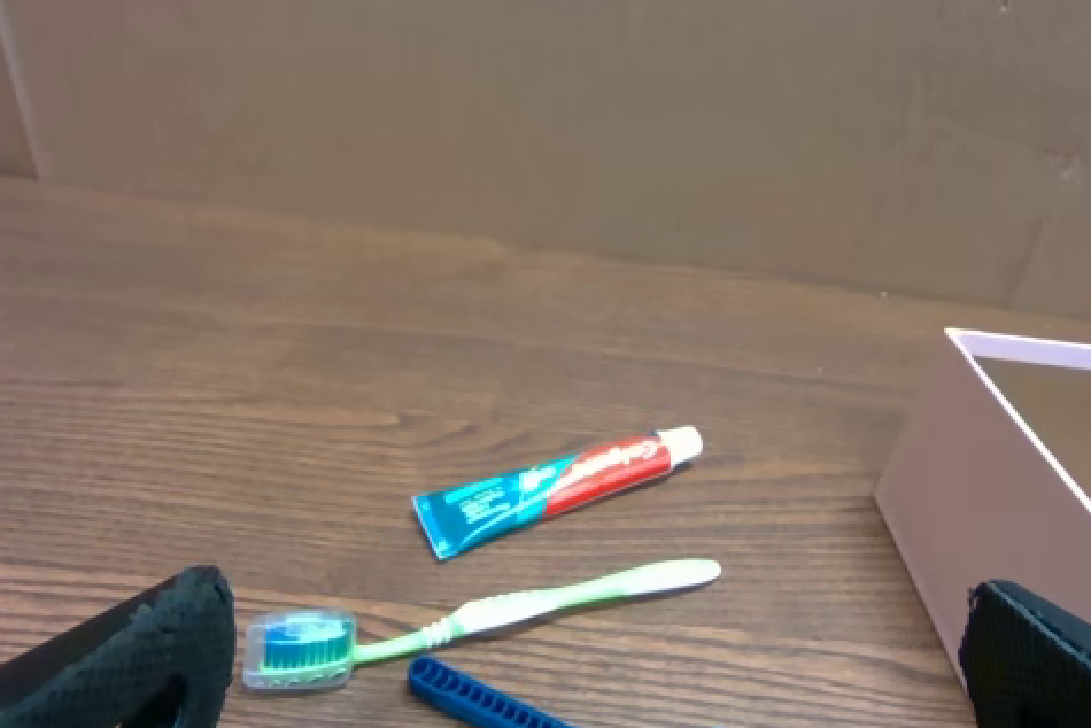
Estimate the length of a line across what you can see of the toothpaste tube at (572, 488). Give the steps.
Physical span ≈ 14.2 cm
Edges: (422, 530), (699, 454)
Span in the image = √((699 − 422)² + (530 − 454)²) = 287 px
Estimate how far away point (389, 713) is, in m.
0.25
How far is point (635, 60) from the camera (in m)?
0.54
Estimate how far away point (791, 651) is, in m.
0.30
